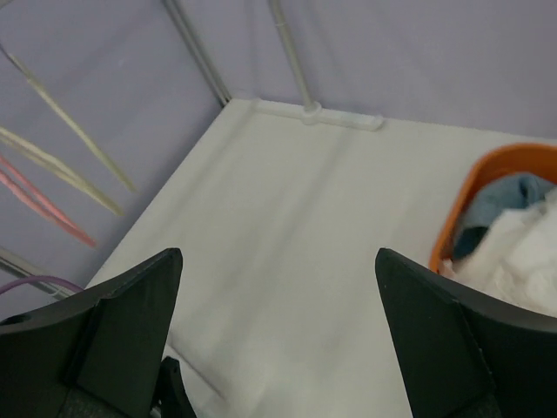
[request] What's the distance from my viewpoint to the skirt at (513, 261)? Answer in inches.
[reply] 14.9 inches
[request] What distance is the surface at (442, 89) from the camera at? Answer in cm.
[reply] 65.6 centimeters
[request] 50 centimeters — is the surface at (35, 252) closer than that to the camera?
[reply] nope
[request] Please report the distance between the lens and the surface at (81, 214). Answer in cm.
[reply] 77.2 centimeters
